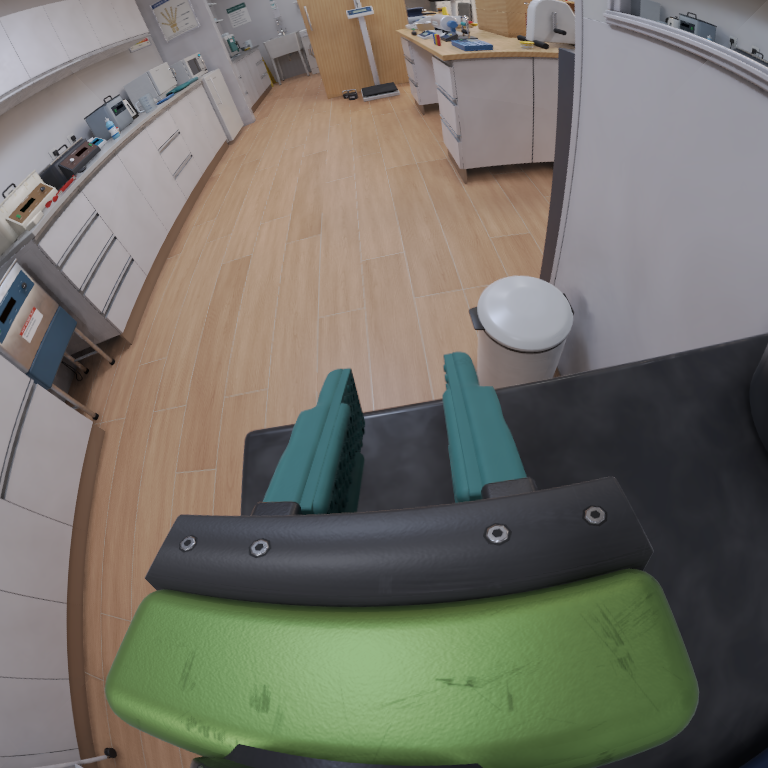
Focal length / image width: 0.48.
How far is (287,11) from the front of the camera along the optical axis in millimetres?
3793

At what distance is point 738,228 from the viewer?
0.293 metres

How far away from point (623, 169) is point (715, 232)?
0.257 meters

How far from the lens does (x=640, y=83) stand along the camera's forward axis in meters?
0.355

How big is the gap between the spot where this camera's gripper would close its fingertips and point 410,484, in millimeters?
136

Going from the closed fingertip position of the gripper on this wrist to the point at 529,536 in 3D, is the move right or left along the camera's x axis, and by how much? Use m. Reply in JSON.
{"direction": "right", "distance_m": 0.016}

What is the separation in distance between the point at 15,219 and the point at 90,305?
24.75 inches

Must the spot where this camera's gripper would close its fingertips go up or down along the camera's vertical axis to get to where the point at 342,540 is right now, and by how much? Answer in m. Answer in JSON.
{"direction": "down", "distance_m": 0.025}

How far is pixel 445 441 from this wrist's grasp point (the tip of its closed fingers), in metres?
0.139

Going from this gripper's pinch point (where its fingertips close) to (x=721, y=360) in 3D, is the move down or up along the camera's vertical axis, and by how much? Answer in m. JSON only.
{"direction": "up", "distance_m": 0.025}

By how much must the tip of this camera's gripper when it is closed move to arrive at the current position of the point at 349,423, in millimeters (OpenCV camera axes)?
(-20, 11, -23)

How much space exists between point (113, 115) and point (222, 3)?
190.20 inches

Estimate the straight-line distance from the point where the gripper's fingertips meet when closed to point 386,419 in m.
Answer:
0.149

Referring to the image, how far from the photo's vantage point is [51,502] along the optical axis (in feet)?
3.329

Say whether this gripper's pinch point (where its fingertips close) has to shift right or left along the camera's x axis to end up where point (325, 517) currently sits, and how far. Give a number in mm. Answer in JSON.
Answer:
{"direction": "left", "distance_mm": 19}

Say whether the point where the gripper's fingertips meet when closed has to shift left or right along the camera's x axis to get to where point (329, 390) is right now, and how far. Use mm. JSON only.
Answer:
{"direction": "left", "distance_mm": 27}

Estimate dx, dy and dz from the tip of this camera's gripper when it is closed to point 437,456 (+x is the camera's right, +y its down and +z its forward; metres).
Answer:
(0.033, 0.052, 0.122)

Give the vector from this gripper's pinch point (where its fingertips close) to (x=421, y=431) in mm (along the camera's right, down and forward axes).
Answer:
(22, 35, 135)

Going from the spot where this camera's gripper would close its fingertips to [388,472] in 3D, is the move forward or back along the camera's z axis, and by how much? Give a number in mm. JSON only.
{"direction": "forward", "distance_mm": 123}

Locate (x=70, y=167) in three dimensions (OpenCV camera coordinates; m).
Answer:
(-1.758, -1.214, 1.294)
